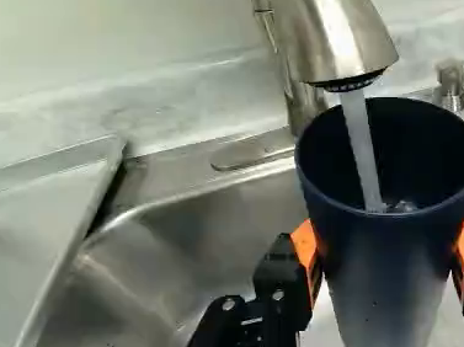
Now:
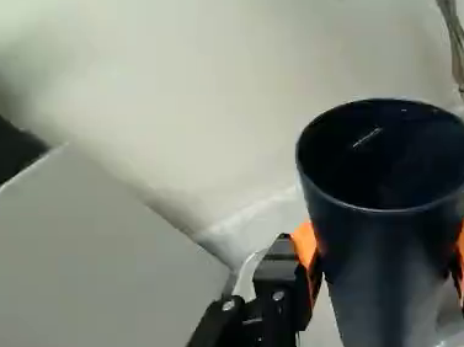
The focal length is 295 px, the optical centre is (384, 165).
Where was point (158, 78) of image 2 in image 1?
out of view
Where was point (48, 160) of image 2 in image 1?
out of view
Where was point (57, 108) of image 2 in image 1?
out of view
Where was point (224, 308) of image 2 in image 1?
on the gripper
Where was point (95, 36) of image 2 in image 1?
out of view
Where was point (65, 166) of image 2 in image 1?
out of view
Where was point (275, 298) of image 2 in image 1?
on the gripper
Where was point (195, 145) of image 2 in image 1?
out of view
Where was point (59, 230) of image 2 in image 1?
out of view
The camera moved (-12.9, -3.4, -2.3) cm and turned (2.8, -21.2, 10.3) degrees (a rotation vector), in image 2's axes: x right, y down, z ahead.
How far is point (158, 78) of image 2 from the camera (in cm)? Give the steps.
Match in image 1: out of view, so can't triangulate
Estimated depth ≈ 39.6 cm
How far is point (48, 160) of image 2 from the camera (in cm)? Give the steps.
Match in image 1: out of view, so can't triangulate
Estimated depth ≈ 32.5 cm
